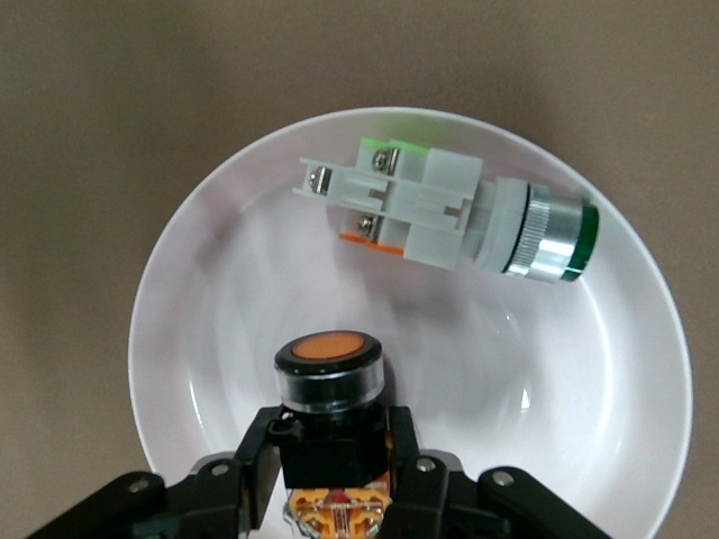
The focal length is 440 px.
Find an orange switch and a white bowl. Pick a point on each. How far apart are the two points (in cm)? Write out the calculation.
Orange switch: at (331, 377), depth ≈ 12.7 cm
White bowl: at (224, 243), depth ≈ 16.1 cm
Gap across the image ≈ 5.9 cm
Depth gap = 16.1 − 12.7 = 3.4 cm
Straight-line distance = √(gap across the image² + depth gap²) = √(5.9² + 3.4²) = 6.8 cm
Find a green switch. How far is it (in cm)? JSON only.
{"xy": [449, 215], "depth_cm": 11.4}
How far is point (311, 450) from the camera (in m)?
0.133
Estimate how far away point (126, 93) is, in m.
0.167
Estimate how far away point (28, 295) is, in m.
0.187
